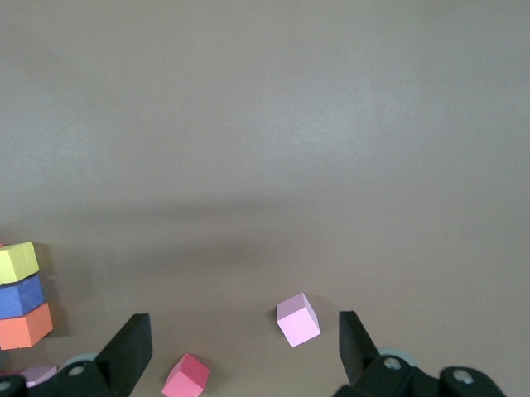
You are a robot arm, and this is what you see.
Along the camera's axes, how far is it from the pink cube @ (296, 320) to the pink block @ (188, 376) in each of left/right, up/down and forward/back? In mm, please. Left by 204 mm, down by 118 mm and forward by 27 mm.
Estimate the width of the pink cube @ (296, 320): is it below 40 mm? No.
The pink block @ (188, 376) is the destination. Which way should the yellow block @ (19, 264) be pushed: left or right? Right.
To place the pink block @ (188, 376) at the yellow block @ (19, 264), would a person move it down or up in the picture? Up.
